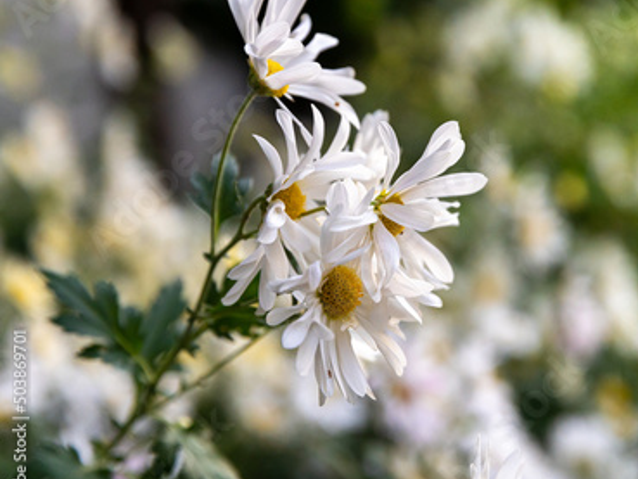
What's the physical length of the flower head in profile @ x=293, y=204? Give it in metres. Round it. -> approximately 0.05 metres
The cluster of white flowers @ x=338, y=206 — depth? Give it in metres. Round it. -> approximately 0.30 metres
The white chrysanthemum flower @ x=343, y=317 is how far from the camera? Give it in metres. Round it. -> approximately 0.32 metres
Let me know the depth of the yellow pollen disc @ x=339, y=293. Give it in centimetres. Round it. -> approximately 31 centimetres
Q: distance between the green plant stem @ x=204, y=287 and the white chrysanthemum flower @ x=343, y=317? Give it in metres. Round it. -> approximately 0.04 metres
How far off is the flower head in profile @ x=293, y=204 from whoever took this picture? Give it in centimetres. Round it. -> approximately 32 centimetres
